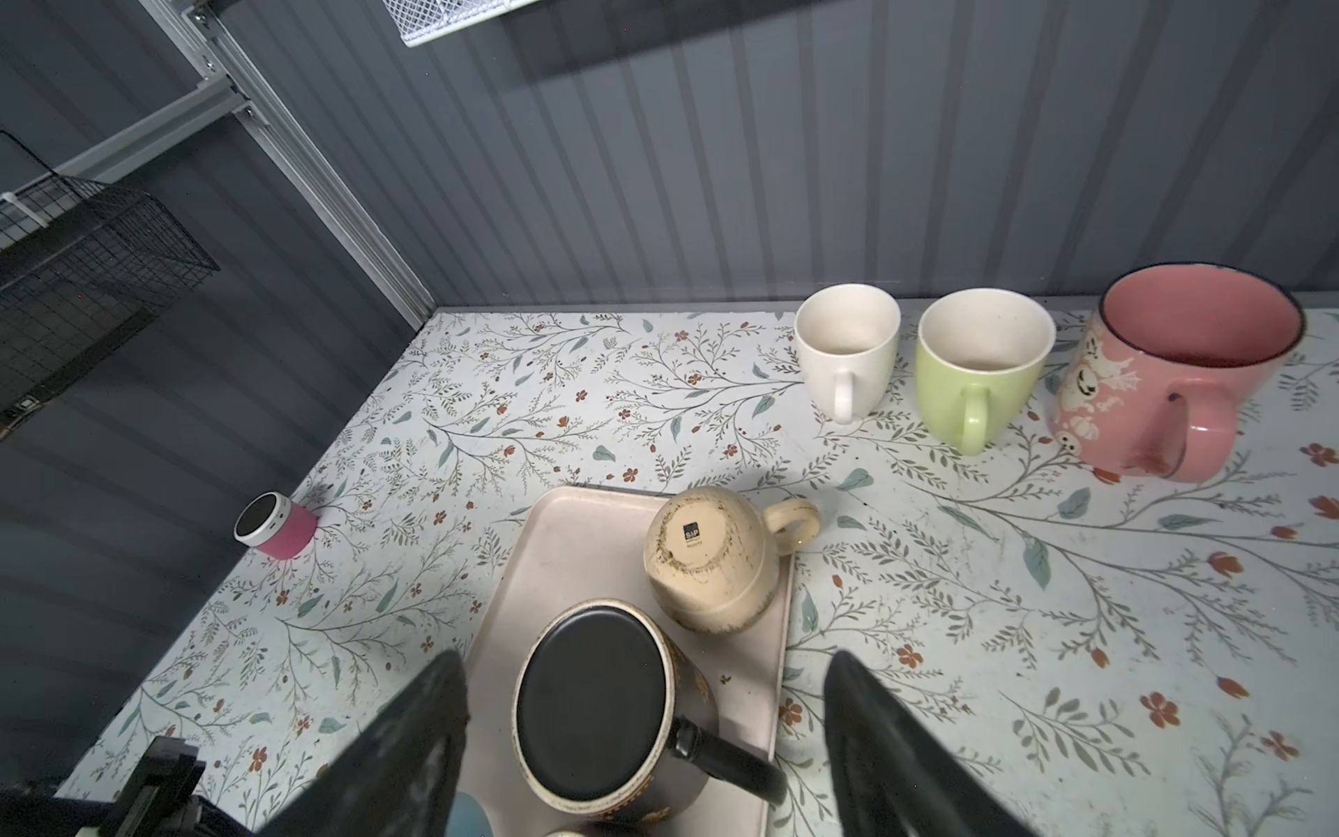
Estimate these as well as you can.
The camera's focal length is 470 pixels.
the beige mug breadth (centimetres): 9.5
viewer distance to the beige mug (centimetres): 31.2
